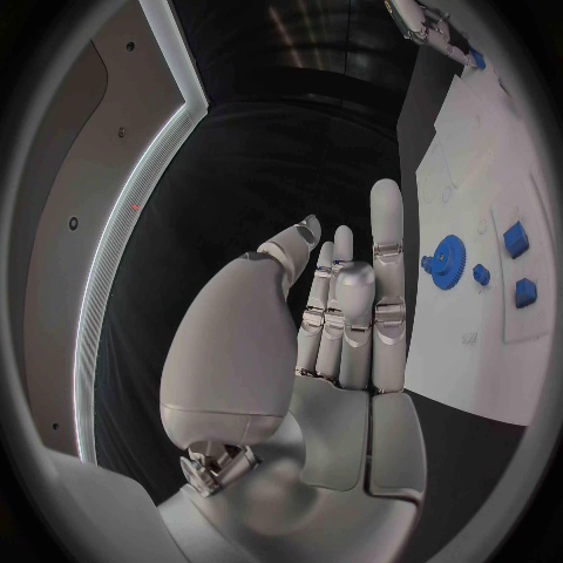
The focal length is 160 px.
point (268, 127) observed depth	83.3 centimetres.
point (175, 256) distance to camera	72.2 centimetres.
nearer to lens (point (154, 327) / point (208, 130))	Point (154, 327).
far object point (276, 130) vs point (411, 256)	Point (276, 130).
